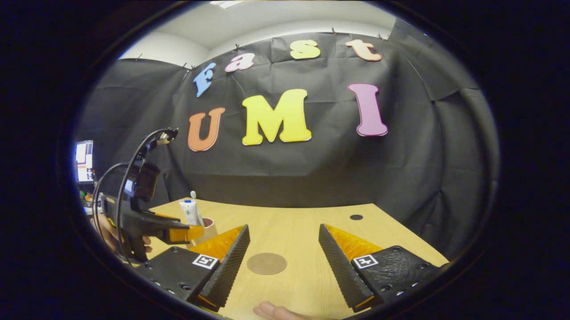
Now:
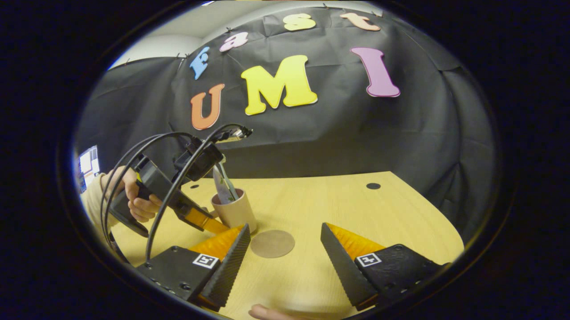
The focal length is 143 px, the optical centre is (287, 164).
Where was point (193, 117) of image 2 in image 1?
[190, 137]
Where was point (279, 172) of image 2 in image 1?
[269, 201]
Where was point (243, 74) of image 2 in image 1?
[244, 102]
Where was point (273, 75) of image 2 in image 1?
[273, 108]
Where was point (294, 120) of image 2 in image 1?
[288, 155]
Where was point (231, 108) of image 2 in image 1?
[229, 135]
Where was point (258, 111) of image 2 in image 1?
[255, 142]
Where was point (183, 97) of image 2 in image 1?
[182, 113]
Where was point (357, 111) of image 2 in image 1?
[346, 149]
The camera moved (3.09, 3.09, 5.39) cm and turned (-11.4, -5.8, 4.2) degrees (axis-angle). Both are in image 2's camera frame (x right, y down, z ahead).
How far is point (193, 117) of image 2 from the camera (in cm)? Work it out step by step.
Same point in image 1: (190, 137)
Lens distortion: too large to triangulate
Estimated depth ≈ 76.2 cm
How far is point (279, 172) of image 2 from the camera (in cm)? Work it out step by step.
Same point in image 1: (269, 201)
Lens distortion: too large to triangulate
Estimated depth ≈ 66.4 cm
